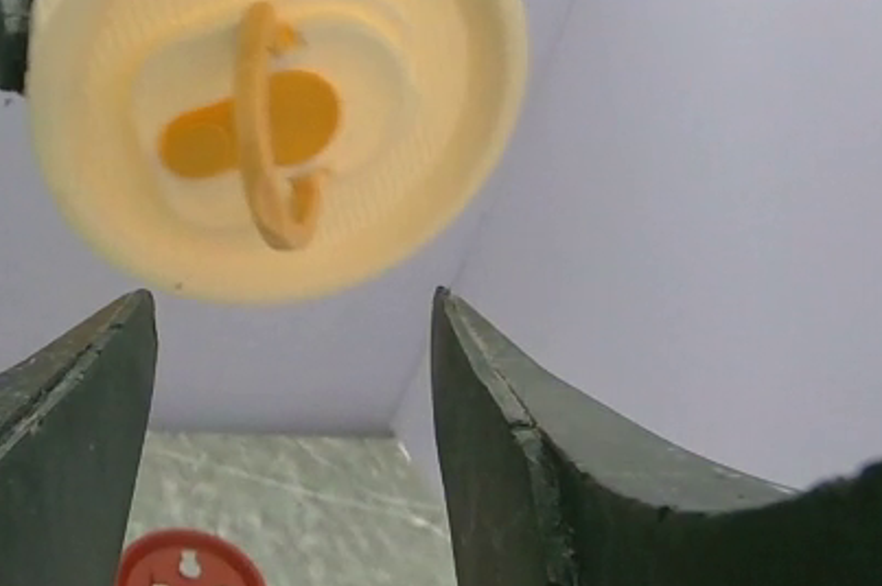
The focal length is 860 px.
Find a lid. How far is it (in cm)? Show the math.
Location: (274, 81)
Edge pixels: (29, 66), (526, 66)
Span in the image = 526 − 29 = 497 px
Real span ≈ 11.1 cm
Distance = focal length × real span ÷ span in the image = 860 × 11.1 ÷ 497 = 19.2 cm
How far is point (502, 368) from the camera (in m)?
0.106
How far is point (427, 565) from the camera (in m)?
0.828
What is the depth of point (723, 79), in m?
0.721
